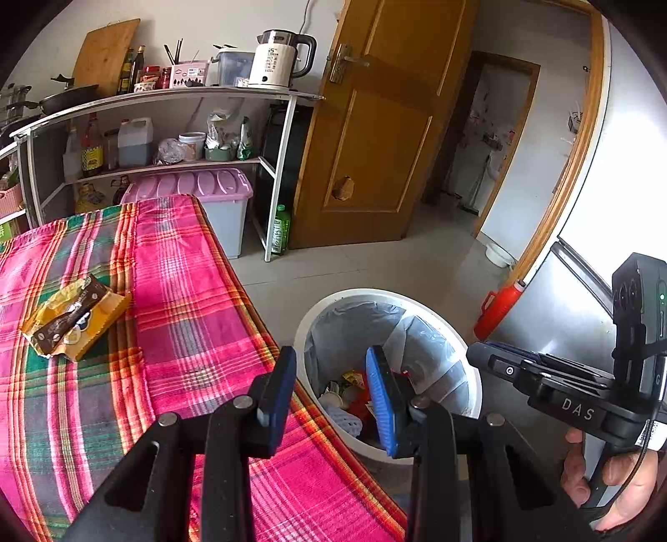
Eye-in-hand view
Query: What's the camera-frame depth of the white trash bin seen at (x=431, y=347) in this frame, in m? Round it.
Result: 0.36
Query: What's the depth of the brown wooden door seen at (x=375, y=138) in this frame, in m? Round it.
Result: 1.03
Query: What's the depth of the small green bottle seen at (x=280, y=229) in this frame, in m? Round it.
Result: 1.09
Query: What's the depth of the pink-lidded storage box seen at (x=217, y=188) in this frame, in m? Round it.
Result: 0.89
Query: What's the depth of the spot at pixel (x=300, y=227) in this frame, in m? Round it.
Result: 1.18
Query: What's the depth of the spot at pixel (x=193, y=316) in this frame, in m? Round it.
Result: 0.21
